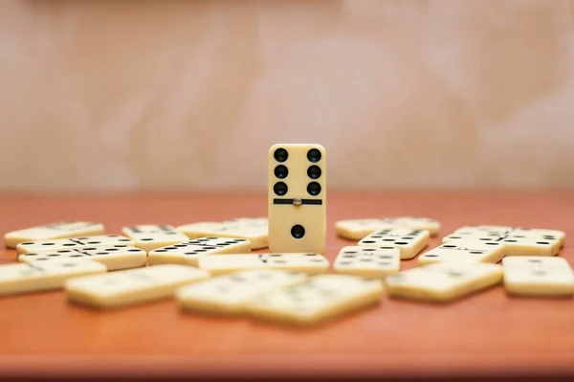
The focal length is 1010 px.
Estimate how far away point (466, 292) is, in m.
0.335
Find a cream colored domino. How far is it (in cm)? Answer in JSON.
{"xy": [132, 285], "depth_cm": 32.8}
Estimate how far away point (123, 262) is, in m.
0.382
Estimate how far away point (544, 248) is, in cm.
40.4
